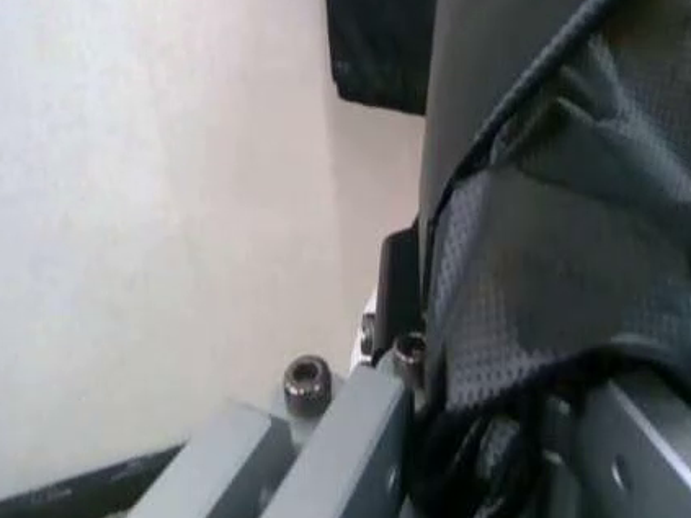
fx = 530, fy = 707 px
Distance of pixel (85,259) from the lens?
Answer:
That's 38.3 cm.
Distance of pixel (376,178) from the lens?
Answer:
That's 40.3 cm.
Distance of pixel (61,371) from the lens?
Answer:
That's 43.5 cm.
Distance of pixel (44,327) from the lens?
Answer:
That's 40.7 cm.
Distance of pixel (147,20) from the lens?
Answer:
That's 30.4 cm.
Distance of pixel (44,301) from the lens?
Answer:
That's 39.5 cm.
